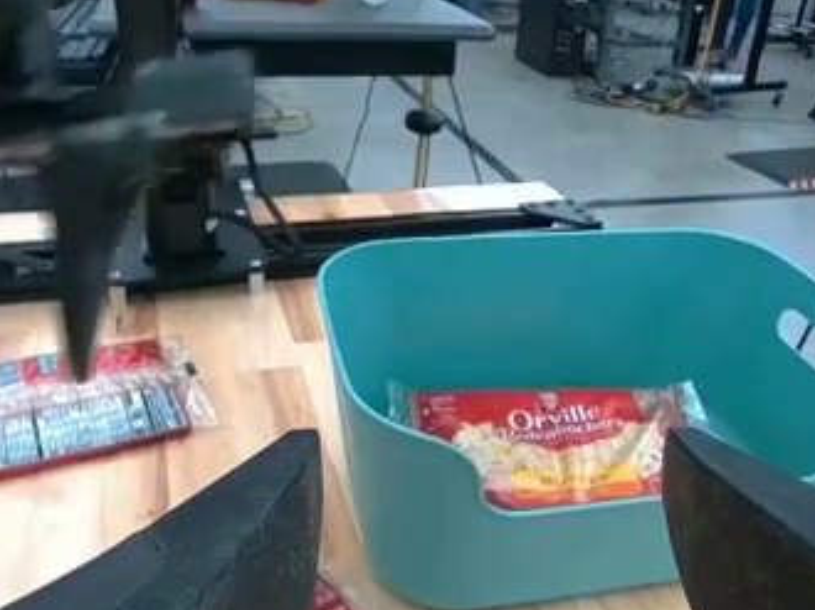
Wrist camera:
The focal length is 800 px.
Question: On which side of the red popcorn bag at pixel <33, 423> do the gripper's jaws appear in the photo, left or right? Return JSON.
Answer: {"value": "right"}

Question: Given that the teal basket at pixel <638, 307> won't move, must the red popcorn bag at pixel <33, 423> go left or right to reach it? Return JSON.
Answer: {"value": "right"}

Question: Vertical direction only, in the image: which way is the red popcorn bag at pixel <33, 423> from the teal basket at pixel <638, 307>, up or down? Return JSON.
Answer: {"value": "down"}

